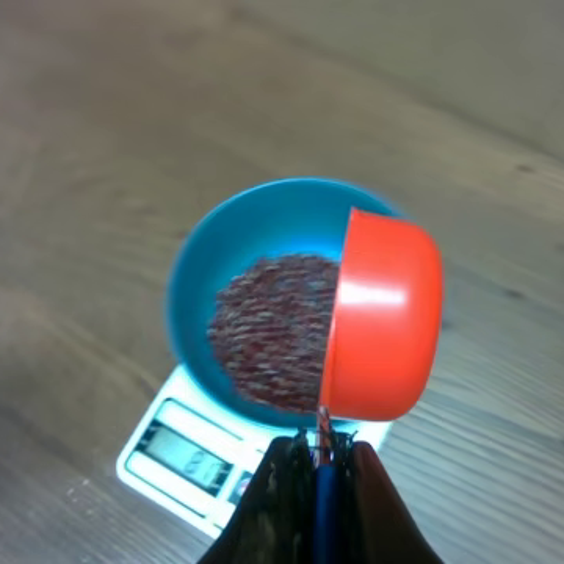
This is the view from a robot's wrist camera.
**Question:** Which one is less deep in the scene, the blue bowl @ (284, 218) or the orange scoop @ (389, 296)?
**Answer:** The orange scoop is in front.

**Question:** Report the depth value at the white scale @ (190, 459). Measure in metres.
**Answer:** I'd say 0.349 m.

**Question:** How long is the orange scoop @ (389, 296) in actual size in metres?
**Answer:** 0.055 m end to end.

